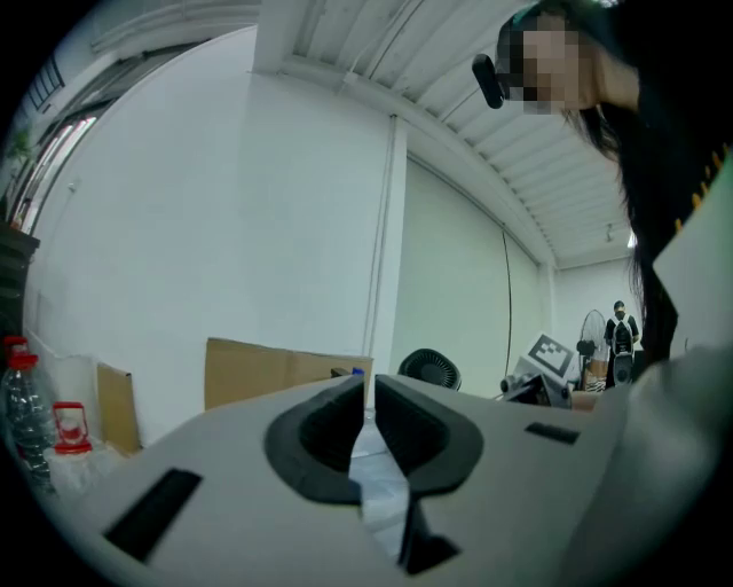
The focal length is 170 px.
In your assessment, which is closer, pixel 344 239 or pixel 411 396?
pixel 411 396

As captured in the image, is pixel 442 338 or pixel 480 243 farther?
pixel 480 243

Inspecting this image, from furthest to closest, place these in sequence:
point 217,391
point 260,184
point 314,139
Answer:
point 314,139
point 260,184
point 217,391

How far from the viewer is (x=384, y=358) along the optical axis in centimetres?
67.9

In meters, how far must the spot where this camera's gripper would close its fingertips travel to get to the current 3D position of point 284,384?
0.558

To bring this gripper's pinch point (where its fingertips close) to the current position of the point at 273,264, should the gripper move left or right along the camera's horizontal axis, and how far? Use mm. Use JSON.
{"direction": "left", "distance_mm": 346}

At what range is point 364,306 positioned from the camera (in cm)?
70.5

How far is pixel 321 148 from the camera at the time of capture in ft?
2.335

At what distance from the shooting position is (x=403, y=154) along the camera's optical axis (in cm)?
91.9

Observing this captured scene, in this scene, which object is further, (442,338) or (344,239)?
(442,338)

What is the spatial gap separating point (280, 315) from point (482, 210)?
85.27 inches

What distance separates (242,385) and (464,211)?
198.1 cm

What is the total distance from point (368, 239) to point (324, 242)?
0.201 meters

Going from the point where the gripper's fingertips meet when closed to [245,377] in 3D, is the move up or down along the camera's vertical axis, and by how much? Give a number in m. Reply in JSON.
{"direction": "down", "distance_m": 0.231}

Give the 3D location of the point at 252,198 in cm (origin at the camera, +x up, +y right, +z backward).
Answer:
(36.5, -44.8, -55.6)

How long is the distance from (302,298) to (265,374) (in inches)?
11.55

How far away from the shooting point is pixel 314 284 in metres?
0.631

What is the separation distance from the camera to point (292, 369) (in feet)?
1.750

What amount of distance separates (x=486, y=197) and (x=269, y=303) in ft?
7.231

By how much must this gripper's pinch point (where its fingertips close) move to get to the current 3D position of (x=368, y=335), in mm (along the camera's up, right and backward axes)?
(-122, -3, -573)

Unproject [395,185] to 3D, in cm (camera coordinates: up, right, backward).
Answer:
(57.8, 15.5, -84.1)

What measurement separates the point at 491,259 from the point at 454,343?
1.055 meters

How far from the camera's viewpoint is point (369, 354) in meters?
0.667

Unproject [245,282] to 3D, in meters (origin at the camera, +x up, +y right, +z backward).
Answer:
(0.032, -0.419, -0.526)

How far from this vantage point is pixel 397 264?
769mm

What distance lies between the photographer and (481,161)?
51.30 inches

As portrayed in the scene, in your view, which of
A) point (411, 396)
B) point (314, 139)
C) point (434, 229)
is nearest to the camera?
point (411, 396)
